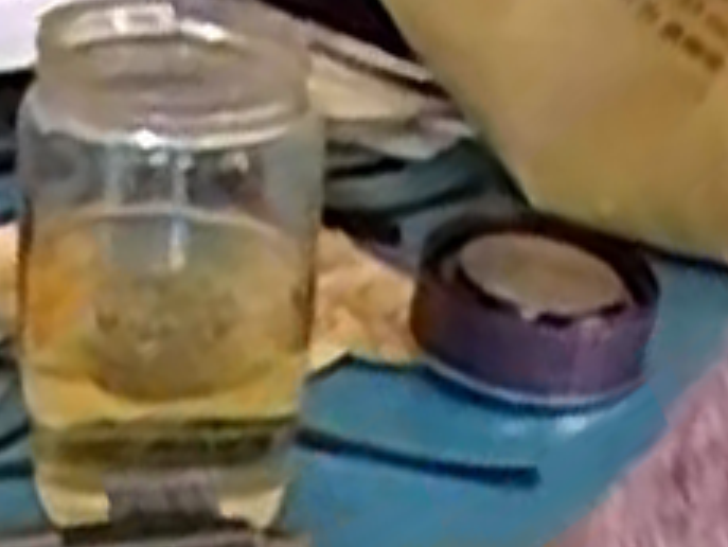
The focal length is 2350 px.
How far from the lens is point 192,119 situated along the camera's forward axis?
0.593 metres

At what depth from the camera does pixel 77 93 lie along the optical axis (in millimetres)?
597

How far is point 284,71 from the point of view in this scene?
1.970 feet

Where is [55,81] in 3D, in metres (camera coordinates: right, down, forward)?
(-0.078, -0.048, 0.594)

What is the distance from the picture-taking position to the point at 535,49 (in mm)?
925

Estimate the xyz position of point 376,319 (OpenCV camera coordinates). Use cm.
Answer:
(0.4, 1.6, 82.1)

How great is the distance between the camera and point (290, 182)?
2.001ft

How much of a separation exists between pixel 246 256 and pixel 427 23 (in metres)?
0.332

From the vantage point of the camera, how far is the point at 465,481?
2.254ft

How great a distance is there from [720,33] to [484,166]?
0.372 feet

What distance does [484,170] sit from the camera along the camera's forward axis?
99.3 cm

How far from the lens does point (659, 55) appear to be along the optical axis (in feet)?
3.129

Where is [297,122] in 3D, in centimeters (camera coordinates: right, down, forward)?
(-1.7, -3.9, 60.6)

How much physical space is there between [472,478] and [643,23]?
31.6cm

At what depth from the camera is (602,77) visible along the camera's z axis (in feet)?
3.077
